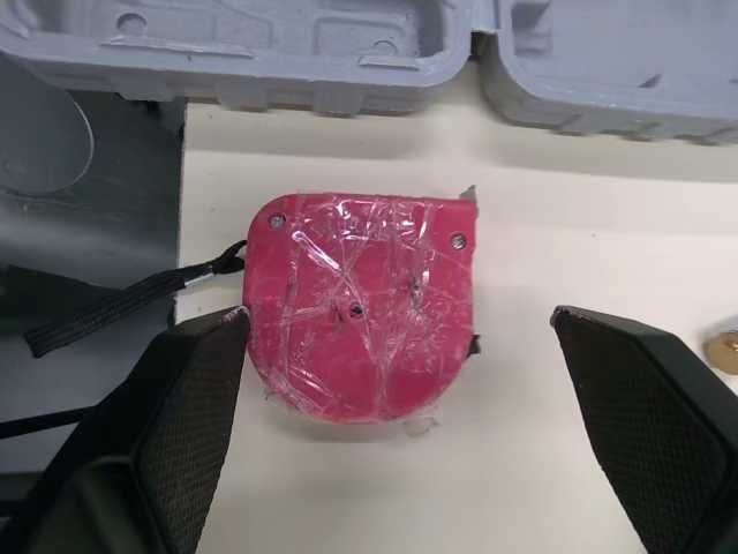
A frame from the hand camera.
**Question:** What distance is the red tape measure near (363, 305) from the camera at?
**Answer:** That's 10.7 centimeters.

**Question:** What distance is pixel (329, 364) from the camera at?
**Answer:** That's 10.4 centimeters.

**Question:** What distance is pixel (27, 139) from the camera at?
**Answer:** That's 17.8 centimeters.

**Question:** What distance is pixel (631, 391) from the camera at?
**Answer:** That's 7.3 centimeters.

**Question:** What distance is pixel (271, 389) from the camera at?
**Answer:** That's 10.3 centimeters.

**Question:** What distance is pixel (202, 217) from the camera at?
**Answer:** That's 12.0 centimeters.

